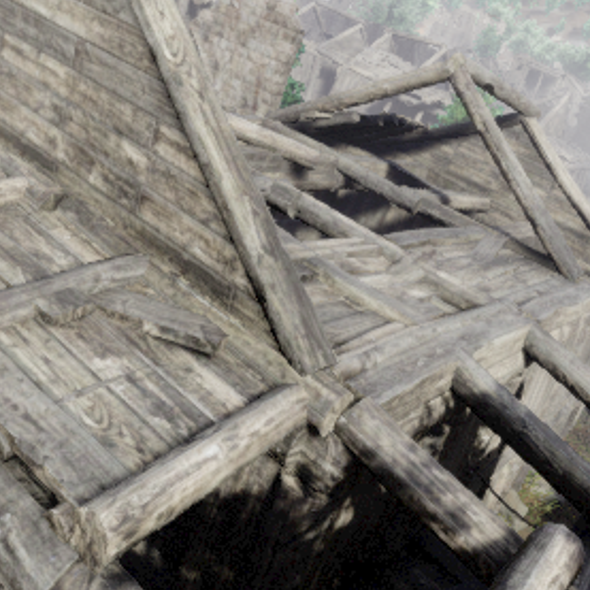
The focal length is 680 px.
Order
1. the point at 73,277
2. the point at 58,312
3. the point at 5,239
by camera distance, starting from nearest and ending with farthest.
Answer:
1. the point at 58,312
2. the point at 73,277
3. the point at 5,239

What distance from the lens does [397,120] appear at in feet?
57.3

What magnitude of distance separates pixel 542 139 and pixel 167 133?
14.0m

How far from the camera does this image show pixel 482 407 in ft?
24.4

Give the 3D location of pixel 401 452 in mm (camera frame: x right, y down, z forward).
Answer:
(895, 1280, 5687)

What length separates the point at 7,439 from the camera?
5018 mm

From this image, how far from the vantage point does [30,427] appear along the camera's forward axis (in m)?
5.05

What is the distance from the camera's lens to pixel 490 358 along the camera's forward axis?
8.54m

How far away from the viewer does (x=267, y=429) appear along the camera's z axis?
5.54 metres

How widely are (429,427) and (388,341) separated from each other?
3.42 ft

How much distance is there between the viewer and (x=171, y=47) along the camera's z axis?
259 inches

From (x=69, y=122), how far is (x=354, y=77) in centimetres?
4122

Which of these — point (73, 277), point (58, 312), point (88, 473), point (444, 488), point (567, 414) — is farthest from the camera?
point (567, 414)

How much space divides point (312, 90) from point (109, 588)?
46.7 m

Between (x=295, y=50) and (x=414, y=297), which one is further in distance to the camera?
(x=295, y=50)

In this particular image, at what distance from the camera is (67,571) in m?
4.58

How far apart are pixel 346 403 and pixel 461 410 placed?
2.70 m

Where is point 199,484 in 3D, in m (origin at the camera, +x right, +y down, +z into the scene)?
(-0.66, 1.33, 5.00)

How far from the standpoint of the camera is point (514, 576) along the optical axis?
15.4ft

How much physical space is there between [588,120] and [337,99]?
185 ft

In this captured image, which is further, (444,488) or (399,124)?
(399,124)

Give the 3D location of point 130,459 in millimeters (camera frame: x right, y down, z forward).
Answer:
(-1160, 1158, 5081)

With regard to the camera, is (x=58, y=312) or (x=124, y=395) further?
(x=58, y=312)
